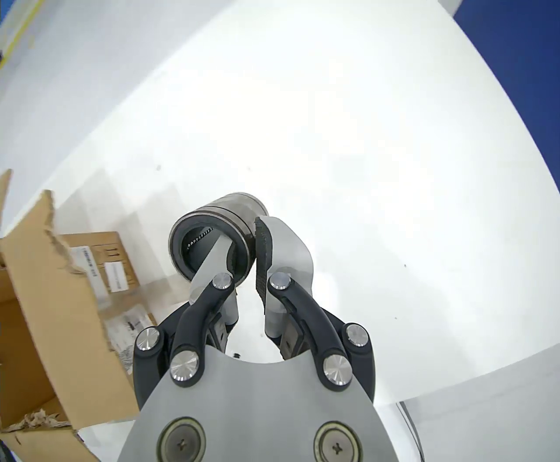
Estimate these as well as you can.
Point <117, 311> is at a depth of 31 centimeters.
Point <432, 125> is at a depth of 23 centimeters.
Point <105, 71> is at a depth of 37 centimeters.
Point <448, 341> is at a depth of 23 centimeters.
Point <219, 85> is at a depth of 30 centimeters.
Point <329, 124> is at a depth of 26 centimeters.
